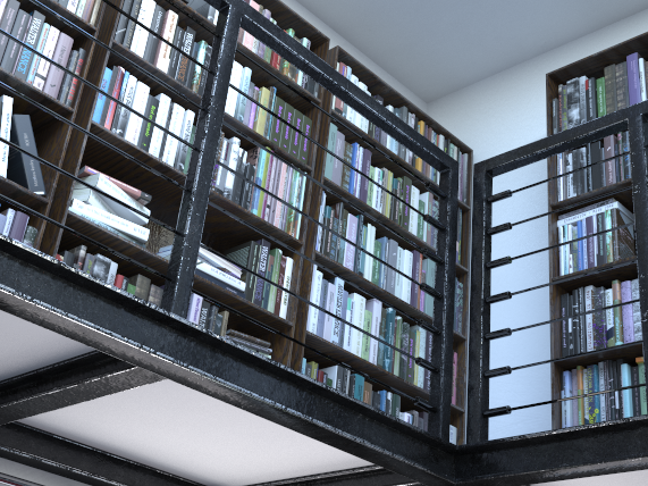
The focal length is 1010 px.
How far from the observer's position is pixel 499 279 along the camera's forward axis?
388 cm

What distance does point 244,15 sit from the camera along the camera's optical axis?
92.5 inches

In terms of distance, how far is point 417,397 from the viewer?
8.15 ft

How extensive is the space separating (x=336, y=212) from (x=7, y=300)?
191 cm

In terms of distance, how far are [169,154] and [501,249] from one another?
1523mm

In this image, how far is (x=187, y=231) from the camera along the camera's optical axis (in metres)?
2.04

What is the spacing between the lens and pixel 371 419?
7.63 ft

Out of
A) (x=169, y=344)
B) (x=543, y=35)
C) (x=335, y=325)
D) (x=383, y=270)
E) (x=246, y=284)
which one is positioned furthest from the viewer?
(x=543, y=35)

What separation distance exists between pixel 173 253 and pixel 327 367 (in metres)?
1.48

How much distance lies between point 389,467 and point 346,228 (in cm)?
128

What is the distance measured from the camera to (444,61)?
434 centimetres

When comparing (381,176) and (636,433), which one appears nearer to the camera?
(636,433)

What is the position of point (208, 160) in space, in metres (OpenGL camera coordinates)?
(-0.25, 0.18, -2.14)

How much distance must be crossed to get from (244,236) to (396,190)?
76 cm

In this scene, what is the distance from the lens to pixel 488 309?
267cm

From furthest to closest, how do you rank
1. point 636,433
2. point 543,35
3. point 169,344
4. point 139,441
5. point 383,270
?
point 543,35, point 383,270, point 139,441, point 636,433, point 169,344

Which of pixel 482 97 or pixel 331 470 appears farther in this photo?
pixel 482 97

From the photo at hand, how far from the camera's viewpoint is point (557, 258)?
3404mm

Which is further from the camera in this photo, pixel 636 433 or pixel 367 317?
pixel 367 317

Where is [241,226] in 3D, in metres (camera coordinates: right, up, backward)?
(-0.26, 0.05, -3.21)

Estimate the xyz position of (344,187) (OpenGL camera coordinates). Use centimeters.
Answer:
(7, 20, -357)

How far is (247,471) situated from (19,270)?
1.27 m

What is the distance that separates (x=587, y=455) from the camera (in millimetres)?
2266
